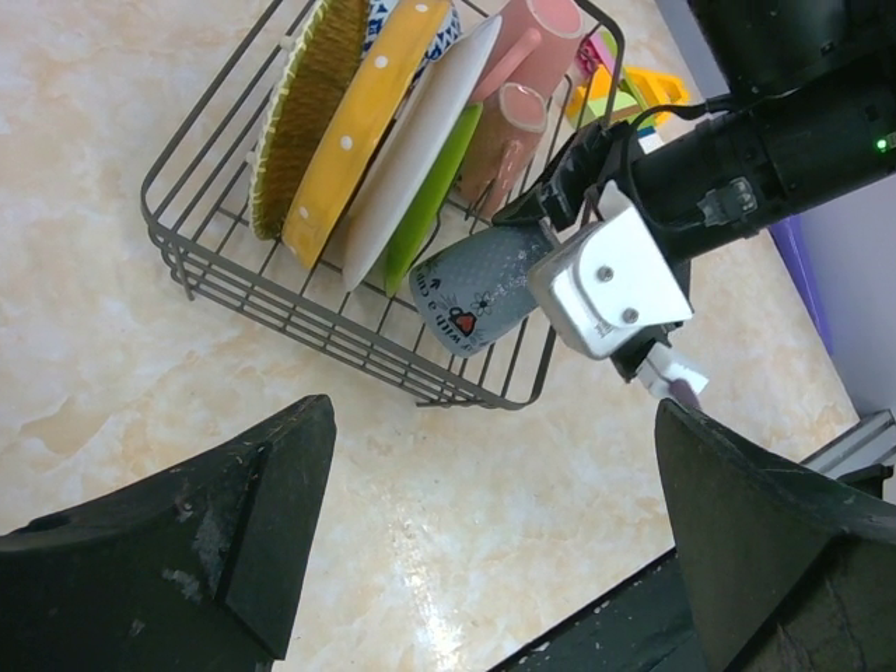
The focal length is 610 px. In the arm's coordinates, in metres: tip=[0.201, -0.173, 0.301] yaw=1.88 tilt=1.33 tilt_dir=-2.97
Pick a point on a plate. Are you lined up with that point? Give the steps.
Plate: at (382, 77)
Where the gripper would land if lowered vertically: (271, 531)
Error right in the image ≈ -0.009 m, ignoring height (the point only appears right of the landing spot because of the viewpoint)
Error up in the image ≈ 0.201 m
Image right, in the arm's axes = (cos(yaw), sin(yaw)) = (cos(1.88), sin(1.88)) = (-0.304, 0.953)
Image up, in the arm's axes = (-sin(yaw), cos(yaw)) = (-0.953, -0.304)
Move = error right · image right + error up · image up = -0.009 · (-0.304, 0.953) + 0.201 · (-0.953, -0.304) = (-0.189, -0.070) m
Goal = tip + move = (0.201, -0.173) + (-0.189, -0.070) = (0.012, -0.243) m
Distance to move = √((-0.189)² + (-0.070)²) = 0.202 m
Lined up (within 0.02 m)? 0.202 ≥ 0.02, so no
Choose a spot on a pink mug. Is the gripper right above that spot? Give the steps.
Pink mug: at (511, 126)
Where the gripper would land if lowered vertically: (271, 531)
Error right in the image ≈ 0.113 m
Error up in the image ≈ 0.287 m
Image right, in the arm's axes = (cos(yaw), sin(yaw)) = (cos(1.88), sin(1.88)) = (-0.304, 0.953)
Image up, in the arm's axes = (-sin(yaw), cos(yaw)) = (-0.953, -0.304)
Move = error right · image right + error up · image up = 0.113 · (-0.304, 0.953) + 0.287 · (-0.953, -0.304) = (-0.308, 0.020) m
Goal = tip + move = (0.201, -0.173) + (-0.308, 0.020) = (-0.107, -0.153) m
Distance to move = √((-0.308)² + 0.020²) = 0.309 m
Lined up (within 0.02 m)? 0.309 ≥ 0.02, so no
